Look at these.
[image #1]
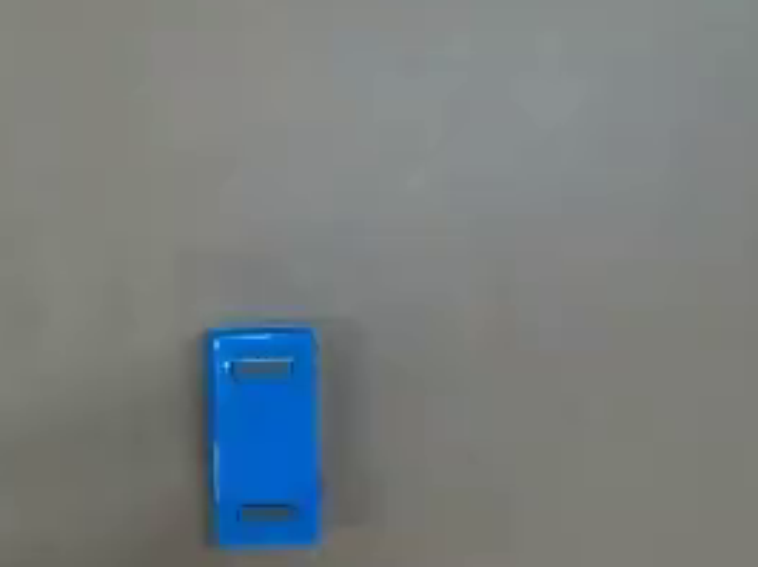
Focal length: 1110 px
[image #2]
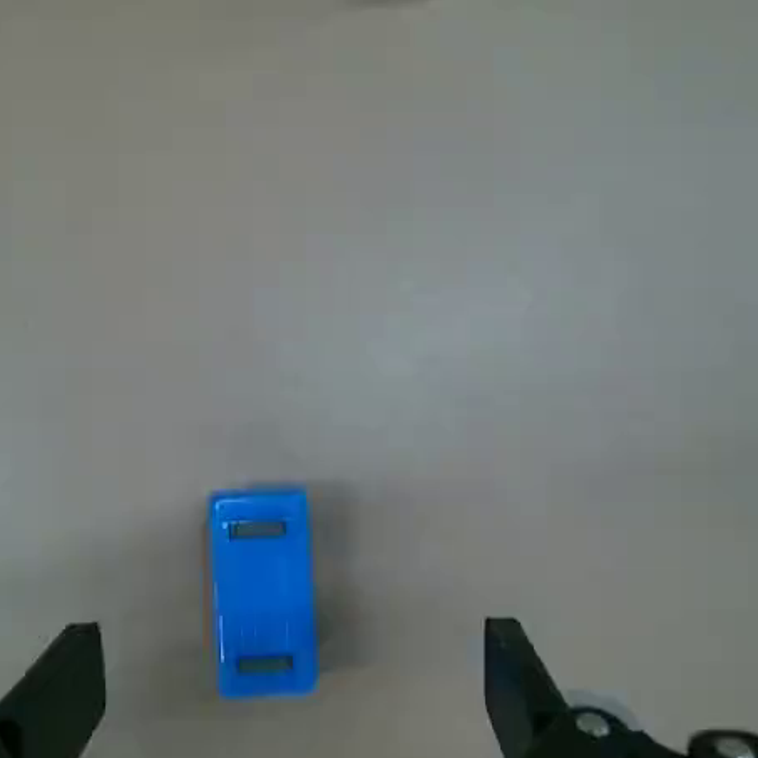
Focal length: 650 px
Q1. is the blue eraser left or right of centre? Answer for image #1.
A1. left

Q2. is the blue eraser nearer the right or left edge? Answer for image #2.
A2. left

